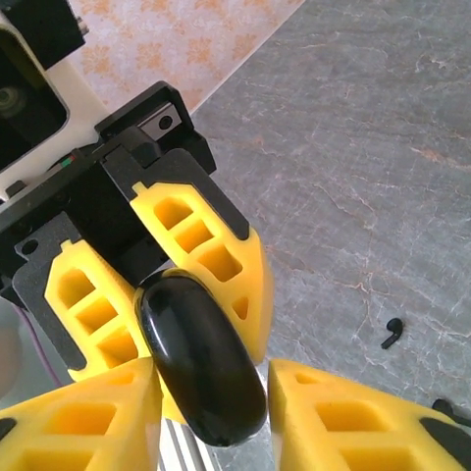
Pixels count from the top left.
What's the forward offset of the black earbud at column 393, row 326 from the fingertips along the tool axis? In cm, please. about 21.7 centimetres
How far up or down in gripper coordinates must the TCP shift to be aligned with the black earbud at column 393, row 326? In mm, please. 165 millimetres down
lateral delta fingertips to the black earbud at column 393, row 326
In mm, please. 168 millimetres to the right
